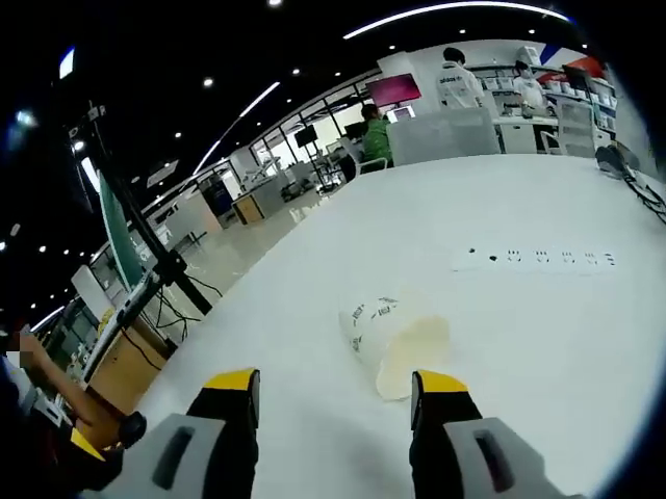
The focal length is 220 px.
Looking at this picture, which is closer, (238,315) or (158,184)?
(238,315)

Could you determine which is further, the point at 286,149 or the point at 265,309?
the point at 286,149

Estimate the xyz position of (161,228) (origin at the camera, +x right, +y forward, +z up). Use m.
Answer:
(-4.449, 4.316, 1.017)

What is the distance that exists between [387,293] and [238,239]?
4.24m

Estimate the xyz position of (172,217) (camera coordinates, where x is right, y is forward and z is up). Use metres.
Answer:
(-4.211, 4.466, 1.296)

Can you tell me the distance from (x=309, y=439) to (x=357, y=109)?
5.44 m

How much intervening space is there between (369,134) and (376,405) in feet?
7.15

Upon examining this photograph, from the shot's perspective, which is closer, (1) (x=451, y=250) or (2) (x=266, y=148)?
(1) (x=451, y=250)

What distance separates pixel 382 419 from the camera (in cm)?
14.6

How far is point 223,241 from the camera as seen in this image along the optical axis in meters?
4.41

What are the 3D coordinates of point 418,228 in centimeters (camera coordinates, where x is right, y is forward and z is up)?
(14.9, 36.2, 6.9)

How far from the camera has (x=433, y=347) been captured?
14.3 cm

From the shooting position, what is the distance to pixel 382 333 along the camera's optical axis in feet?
0.48

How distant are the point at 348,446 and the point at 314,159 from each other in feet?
16.77

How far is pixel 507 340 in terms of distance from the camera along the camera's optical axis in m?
0.14

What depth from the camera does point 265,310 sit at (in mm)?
352

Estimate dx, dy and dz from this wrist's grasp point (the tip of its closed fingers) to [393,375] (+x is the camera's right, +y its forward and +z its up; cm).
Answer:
(3.2, 1.2, -2.3)

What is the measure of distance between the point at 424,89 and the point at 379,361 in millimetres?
3816

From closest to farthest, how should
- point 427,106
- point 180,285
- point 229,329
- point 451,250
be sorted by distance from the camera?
1. point 451,250
2. point 229,329
3. point 180,285
4. point 427,106

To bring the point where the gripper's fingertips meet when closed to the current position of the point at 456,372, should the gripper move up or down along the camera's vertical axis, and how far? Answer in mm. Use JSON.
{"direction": "down", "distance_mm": 35}

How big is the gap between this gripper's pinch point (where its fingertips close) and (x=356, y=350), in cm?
4.8

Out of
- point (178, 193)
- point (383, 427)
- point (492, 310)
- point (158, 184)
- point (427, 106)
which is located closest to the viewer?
point (383, 427)

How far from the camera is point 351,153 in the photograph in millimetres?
1902

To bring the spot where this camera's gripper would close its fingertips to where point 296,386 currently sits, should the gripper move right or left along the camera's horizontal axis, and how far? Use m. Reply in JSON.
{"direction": "left", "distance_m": 0.052}

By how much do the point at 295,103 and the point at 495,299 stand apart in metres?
5.77

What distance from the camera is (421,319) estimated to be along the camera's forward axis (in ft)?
0.44

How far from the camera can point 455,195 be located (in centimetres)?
40.8
